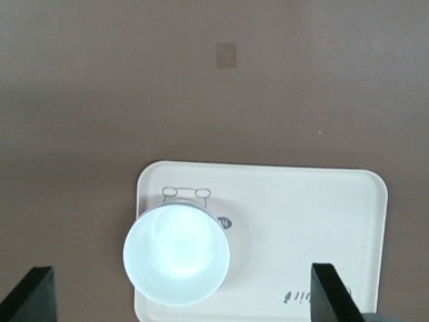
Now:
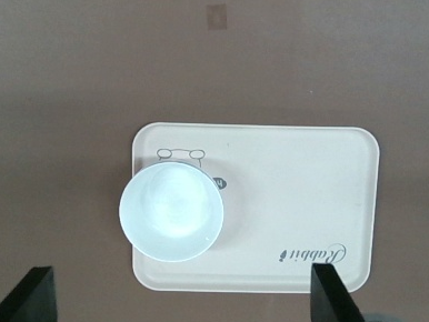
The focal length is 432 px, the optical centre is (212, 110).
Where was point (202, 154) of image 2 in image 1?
[208, 194]
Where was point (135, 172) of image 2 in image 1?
[139, 212]
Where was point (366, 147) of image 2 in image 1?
[374, 189]
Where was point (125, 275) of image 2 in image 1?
[126, 315]
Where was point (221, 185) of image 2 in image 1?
[226, 225]
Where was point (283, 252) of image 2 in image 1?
[288, 294]
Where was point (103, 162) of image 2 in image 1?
[107, 199]
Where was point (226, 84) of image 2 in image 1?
[234, 124]
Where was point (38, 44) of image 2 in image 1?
[44, 79]
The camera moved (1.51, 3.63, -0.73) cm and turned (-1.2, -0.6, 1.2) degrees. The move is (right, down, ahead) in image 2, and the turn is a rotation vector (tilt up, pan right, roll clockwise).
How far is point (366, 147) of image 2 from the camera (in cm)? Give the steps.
In image 1: (374, 189)
Lens distortion: small
Corrected for the turn = (374, 189) rotated by (1.2, 0.6, -1.2) degrees = (380, 177)
Shift in y = 177 - 147 = 30 px
Pixels from centre = 177 - 110 = 67 px
Depth = (focal length · move down - pixels from centre · move ahead) / shift = (432 · 3.63 - 67 · (-0.73)) / 30 = (1568.16 - (-48.91)) / 30 = 1617.07 / 30 = 53.9 cm
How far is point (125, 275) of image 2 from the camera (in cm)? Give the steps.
In image 1: (126, 315)
Lens distortion: small
Corrected for the turn = (126, 315) rotated by (1.2, 0.6, -1.2) degrees = (136, 305)
Shift in y = 305 - 275 = 30 px
Pixels from centre = 305 - 110 = 195 px
Depth = (focal length · move down - pixels from centre · move ahead) / shift = (432 · 3.63 - 195 · (-0.73)) / 30 = (1568.16 - (-142.35)) / 30 = 1710.51 / 30 = 57.0 cm
